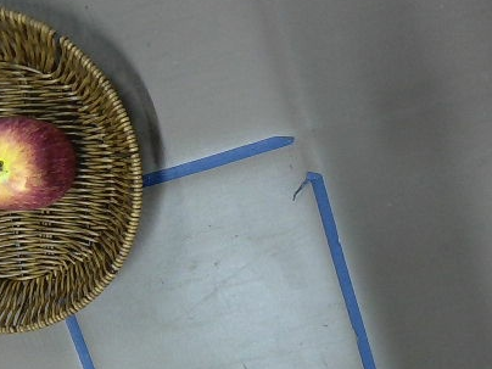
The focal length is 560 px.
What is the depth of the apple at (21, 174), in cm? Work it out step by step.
Actual size ≈ 6.6 cm
Edge pixels: (21, 116), (21, 210)
Size in pixels = 210 - 116 = 94 px
Distance from the camera = focal length × actual size / size in pixels = 560 × 6.6 / 94 = 39.3 cm
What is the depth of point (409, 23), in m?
0.43
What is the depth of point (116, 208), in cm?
44.4
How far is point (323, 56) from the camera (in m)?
0.43
